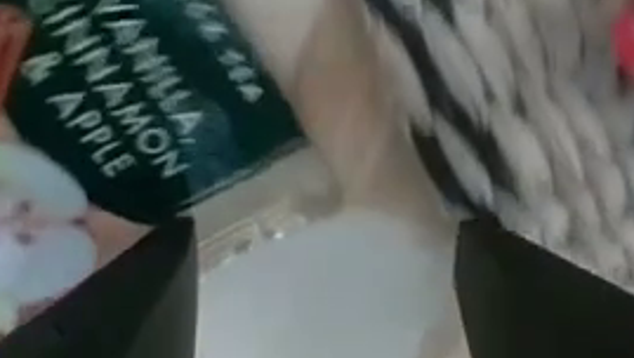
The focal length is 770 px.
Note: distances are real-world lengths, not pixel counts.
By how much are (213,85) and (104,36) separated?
0.015m

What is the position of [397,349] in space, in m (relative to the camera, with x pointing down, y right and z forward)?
(0.026, 0.012, 0.123)

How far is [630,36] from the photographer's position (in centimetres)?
9.5

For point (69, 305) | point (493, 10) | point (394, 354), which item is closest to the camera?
point (69, 305)

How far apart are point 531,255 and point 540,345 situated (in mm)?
13

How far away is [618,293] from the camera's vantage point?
0.084m

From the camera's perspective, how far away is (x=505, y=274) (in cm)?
9.2

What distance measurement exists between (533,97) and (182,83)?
0.155 ft

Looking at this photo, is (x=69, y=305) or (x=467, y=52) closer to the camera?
(x=69, y=305)

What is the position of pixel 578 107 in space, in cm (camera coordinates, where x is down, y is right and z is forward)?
(-1.0, 3.5, 10.7)

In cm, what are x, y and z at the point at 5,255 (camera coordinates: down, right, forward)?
(1.0, -4.2, 10.0)

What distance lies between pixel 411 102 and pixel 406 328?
1.53 inches

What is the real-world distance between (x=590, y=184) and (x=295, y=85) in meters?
0.045

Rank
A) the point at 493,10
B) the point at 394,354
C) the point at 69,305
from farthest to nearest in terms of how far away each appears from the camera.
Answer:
the point at 394,354 > the point at 493,10 > the point at 69,305

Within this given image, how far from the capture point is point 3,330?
0.344 ft

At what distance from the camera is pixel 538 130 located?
0.107 m

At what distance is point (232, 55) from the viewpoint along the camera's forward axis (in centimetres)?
9.5

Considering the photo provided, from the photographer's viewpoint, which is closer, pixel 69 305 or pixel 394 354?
pixel 69 305

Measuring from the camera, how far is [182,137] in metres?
0.098

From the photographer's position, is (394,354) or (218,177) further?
(394,354)

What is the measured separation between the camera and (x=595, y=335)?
0.247 feet

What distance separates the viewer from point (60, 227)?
3.92 inches
